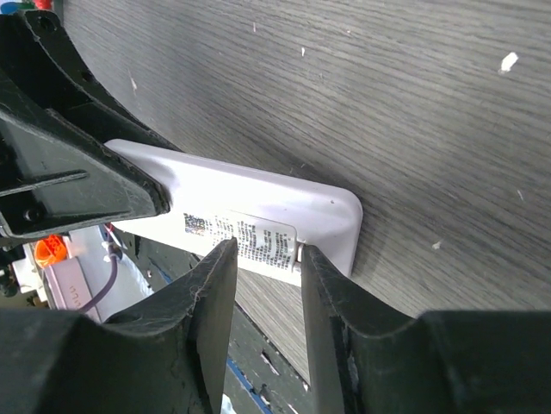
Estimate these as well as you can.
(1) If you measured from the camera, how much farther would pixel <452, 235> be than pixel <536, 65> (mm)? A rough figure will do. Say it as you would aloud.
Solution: Thirty millimetres
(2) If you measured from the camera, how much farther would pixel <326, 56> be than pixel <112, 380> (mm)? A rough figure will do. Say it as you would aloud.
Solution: One hundred six millimetres
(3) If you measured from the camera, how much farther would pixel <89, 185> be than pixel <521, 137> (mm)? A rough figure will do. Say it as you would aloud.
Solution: Sixty-three millimetres
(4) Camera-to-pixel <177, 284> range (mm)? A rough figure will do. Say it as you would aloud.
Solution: Ninety-eight millimetres
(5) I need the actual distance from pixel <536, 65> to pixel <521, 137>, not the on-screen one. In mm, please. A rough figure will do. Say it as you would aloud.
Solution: Nineteen millimetres
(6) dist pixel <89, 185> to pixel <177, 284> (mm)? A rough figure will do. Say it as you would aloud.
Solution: Ninety-five millimetres
